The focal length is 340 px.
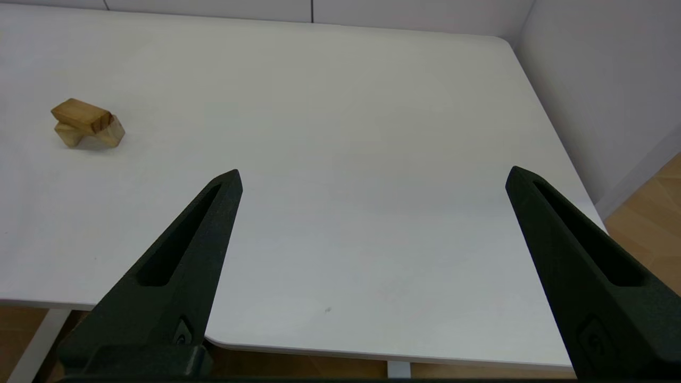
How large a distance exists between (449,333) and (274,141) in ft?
1.003

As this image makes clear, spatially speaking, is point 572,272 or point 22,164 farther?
point 22,164

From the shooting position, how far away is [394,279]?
324mm

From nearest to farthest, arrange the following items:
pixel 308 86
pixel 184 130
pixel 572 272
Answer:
1. pixel 572 272
2. pixel 184 130
3. pixel 308 86

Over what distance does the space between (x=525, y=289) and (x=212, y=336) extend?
28.5 cm

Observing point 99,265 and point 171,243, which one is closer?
point 171,243

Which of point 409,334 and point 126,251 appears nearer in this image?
point 409,334

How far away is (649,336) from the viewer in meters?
0.064

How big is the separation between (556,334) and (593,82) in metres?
0.345

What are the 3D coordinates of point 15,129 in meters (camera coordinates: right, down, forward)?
(-0.426, -0.086, 0.445)

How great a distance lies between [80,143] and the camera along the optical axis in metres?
0.430

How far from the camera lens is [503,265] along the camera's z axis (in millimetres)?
338

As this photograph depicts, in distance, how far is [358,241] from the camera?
0.351 m

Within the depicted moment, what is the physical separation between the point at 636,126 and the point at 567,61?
0.602 feet

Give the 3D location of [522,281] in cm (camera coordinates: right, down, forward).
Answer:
(17.2, 8.2, 32.7)

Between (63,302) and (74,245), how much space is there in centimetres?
6.1

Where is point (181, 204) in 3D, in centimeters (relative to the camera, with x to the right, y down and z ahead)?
(-17.6, 0.9, 37.4)

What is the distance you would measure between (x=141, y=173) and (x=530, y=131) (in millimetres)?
517

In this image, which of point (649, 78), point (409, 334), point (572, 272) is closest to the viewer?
point (572, 272)

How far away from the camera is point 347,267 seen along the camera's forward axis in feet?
1.083

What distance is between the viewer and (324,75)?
1.860 feet

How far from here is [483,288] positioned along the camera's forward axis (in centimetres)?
32.1

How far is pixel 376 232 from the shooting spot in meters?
0.360
